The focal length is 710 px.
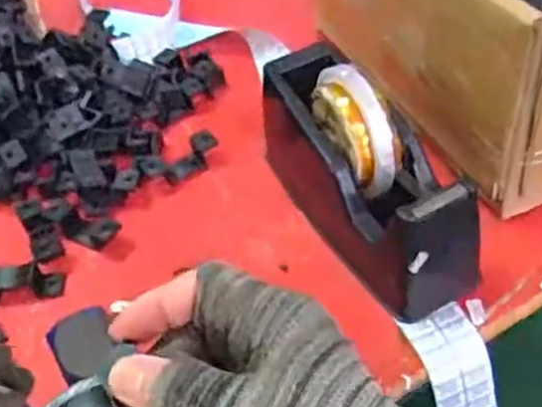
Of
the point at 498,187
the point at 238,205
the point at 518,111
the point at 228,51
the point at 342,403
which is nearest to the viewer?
the point at 342,403

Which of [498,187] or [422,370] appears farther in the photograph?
[498,187]

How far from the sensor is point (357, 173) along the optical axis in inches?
18.61

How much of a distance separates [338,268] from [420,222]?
0.10 m

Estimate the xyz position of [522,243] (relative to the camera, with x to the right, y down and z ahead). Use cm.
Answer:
(18.5, 2.9, 50.9)

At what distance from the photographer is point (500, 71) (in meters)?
0.43

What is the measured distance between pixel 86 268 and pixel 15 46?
0.722 ft

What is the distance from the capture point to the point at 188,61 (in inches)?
26.49

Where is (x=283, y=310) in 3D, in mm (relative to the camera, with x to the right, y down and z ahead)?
(5, 41, 270)

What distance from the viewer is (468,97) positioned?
47.6cm

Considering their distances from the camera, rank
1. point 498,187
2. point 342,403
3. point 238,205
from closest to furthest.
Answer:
1. point 342,403
2. point 498,187
3. point 238,205

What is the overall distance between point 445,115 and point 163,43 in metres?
0.30

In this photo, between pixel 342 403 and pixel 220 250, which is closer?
pixel 342 403

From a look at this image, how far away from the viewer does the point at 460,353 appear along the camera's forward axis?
457 mm

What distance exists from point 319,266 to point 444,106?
0.484 feet

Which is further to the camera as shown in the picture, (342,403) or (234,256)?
(234,256)

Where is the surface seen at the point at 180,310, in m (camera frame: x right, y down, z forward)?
(-0.036, 0.044, 0.291)

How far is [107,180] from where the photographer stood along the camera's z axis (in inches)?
22.90

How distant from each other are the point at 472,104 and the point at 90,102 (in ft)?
1.07

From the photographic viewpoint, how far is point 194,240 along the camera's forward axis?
21.61 inches

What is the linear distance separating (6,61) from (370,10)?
1.010 feet

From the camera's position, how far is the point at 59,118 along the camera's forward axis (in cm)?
60.4

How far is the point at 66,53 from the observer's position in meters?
0.66
